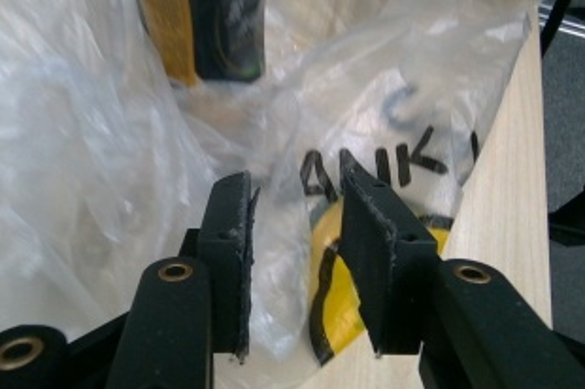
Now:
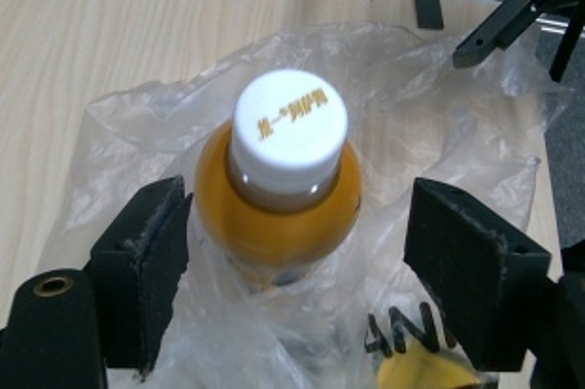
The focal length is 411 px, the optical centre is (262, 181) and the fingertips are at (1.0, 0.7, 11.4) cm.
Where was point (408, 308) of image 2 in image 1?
[360, 152]
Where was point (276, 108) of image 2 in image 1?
out of view
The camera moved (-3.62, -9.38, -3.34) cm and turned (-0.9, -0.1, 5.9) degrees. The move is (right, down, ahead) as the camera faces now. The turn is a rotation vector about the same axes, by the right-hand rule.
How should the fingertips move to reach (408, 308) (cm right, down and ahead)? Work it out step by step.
Same point in image 1: (360, 152)
Lens distortion: small
With the camera's turn undone = (360, 152) rotated by (0.9, 0.1, -5.9) degrees = (357, 136)
Parallax in y = 136 - 308 = -172 px
Pixels from centre = 136 - 181 = -45 px
Depth = (focal length · move down - pixels from centre · move ahead) / parallax = (411 · (-9.38) - (-45) · (-3.34)) / (-172) = (-3855.18 - 150.3) / (-172) = -4005.48 / (-172) = 23.3 cm
Right of the camera = (x - centre x) · depth / focal length = (408 - 262) · 23.3 / 411 = 8.3 cm
Down from the camera = (y - centre y) · depth / focal length = (308 - 181) · 23.3 / 411 = 7.2 cm
From the fingertips = (right, down, depth) - fingertips = (8.3, 7.2, 23.3) - (1.0, 0.7, 11.4) = (7.3, 6.5, 11.9) cm
Between the fingers? no
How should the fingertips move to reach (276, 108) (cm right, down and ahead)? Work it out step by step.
Same point in image 1: out of view, so can't triangulate
Depth ≈ 10.4 cm
Right of the camera = (x - centre x) · depth / focal length = (276 - 262) · 10.4 / 411 = 0.4 cm
Down from the camera = (y - centre y) · depth / focal length = (108 - 181) · 10.4 / 411 = -1.8 cm
From the fingertips = (right, down, depth) - fingertips = (0.4, -1.8, 10.4) - (1.0, 0.7, 11.4) = (-0.6, -2.5, -1.0) cm
Between the fingers? no
